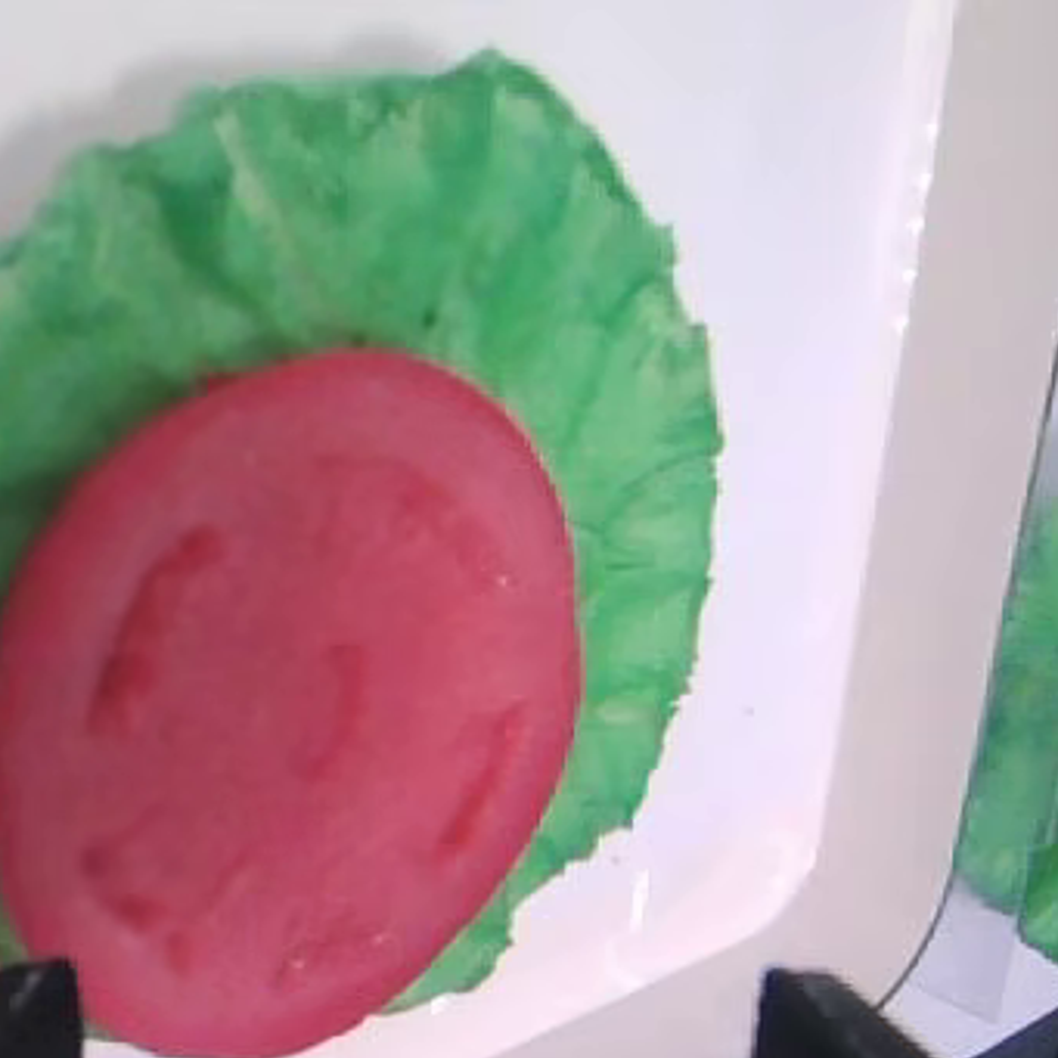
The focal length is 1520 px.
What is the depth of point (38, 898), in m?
0.156
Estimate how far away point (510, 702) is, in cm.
18.5
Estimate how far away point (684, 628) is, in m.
0.218
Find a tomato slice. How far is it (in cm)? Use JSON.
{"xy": [277, 705], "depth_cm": 16.5}
